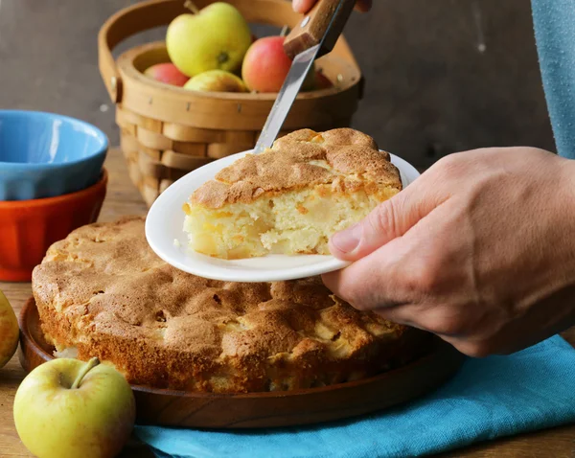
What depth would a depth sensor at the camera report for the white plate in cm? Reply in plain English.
74 cm.

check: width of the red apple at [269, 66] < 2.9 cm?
no

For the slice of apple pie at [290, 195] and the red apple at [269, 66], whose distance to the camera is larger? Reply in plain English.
The red apple is further away.

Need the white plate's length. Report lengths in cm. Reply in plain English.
Around 17 cm long.

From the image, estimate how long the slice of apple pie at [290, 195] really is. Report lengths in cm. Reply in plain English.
Around 14 cm, longest side.

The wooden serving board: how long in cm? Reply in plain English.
25 cm or so.

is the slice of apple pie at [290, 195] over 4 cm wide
yes

